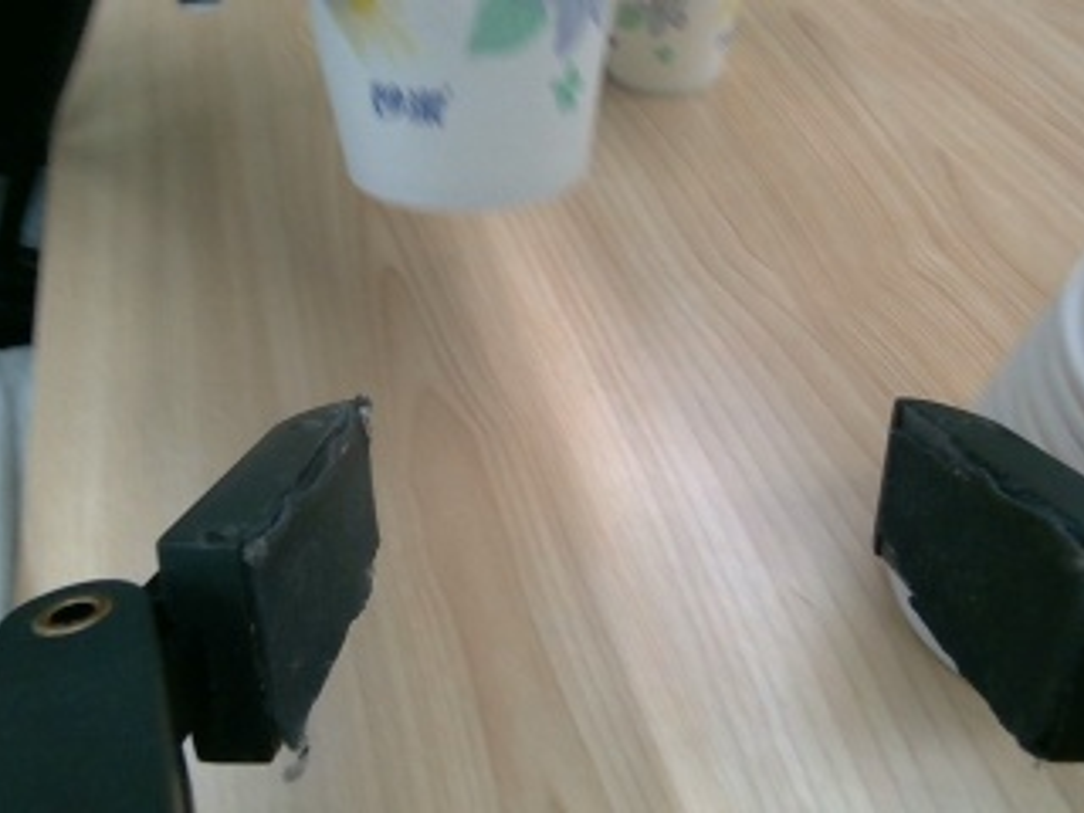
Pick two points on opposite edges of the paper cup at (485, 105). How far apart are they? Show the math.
True size ≈ 4.9 cm
Endpoints: (333, 105), (594, 105)
Apparent size = 594 - 333 = 261 px
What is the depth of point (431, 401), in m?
0.235
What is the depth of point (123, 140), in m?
0.315
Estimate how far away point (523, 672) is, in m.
0.188
